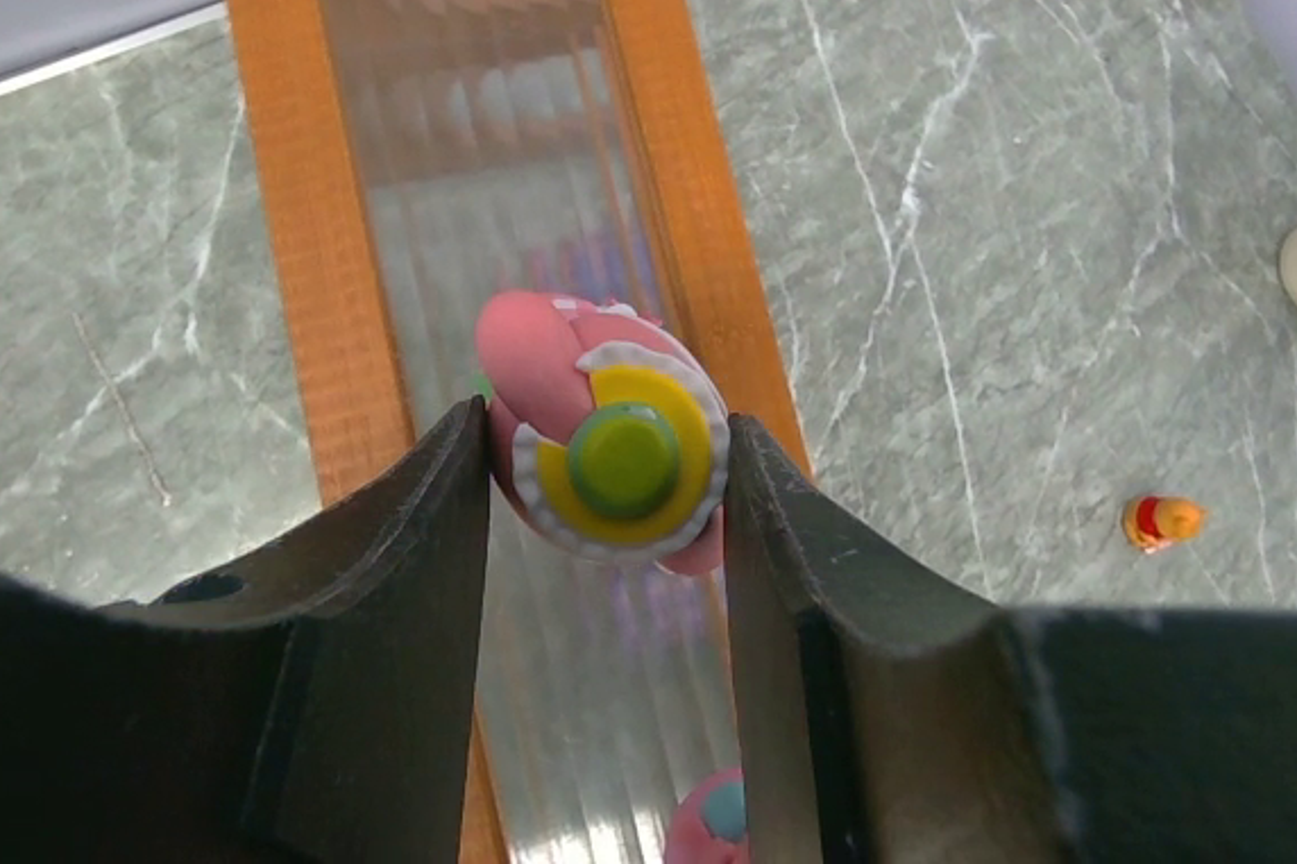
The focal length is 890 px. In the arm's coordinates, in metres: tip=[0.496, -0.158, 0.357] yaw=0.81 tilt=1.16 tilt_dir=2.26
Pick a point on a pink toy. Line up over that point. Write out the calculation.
Pink toy: at (613, 438)
Spot straight below the gripper: (617, 430)
Error right in the picture ≈ -0.004 m
Error up in the picture ≈ -0.004 m
Picture right, in the arm's axes = (cos(yaw), sin(yaw)) = (cos(0.81), sin(0.81)) = (0.689, 0.724)
Picture up, in the arm's axes = (-sin(yaw), cos(yaw)) = (-0.724, 0.689)
Move = error right × picture right + error up × picture up = -0.004 × (0.689, 0.724) + (-0.004) × (-0.724, 0.689) = (0.000, -0.006) m
Goal = tip + move = (0.496, -0.158) + (0.000, -0.006) = (0.496, -0.164) m
Length of the move = √(0.000² + (-0.006)²) = 0.006 m
Lined up to begin with (within 0.02 m)? 0.006 < 0.02, so yes
